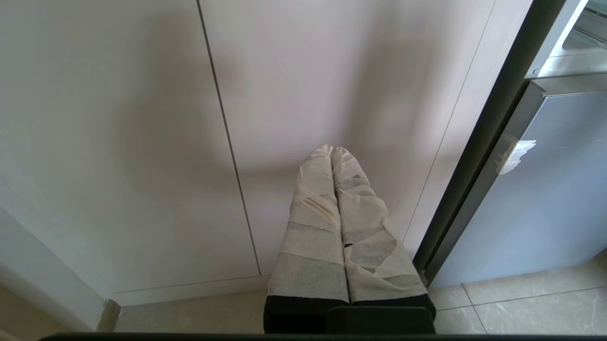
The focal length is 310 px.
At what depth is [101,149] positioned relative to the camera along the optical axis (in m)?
0.565

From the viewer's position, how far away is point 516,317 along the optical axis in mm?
1034

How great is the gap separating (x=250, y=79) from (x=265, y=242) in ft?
1.613

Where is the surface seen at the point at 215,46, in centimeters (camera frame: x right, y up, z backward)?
(-13.4, 19.3, -47.0)

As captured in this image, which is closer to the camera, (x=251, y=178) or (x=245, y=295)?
(x=251, y=178)

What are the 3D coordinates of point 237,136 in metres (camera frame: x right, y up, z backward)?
(-0.126, 0.071, -0.595)

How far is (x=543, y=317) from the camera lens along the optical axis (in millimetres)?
1034

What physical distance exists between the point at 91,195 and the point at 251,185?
12.84 inches

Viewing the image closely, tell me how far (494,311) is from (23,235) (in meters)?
1.351

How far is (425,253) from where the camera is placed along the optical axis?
105.0cm

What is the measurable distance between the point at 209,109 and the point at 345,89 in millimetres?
245

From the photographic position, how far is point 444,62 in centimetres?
55.4

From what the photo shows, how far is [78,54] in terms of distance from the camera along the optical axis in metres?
0.446

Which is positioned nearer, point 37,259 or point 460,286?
point 37,259

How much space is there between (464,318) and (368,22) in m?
1.013

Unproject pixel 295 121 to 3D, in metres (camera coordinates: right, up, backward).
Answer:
(-0.015, 0.100, -0.591)

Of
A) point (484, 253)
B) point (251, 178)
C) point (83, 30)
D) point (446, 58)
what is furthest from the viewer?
point (484, 253)

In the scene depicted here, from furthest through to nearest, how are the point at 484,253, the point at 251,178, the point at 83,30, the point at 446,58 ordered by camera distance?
the point at 484,253 → the point at 251,178 → the point at 446,58 → the point at 83,30

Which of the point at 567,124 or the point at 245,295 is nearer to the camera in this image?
the point at 567,124

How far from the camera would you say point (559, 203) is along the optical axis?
31.15 inches

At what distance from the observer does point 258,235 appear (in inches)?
32.87

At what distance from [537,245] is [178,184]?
1.037 meters

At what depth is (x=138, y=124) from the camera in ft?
1.778
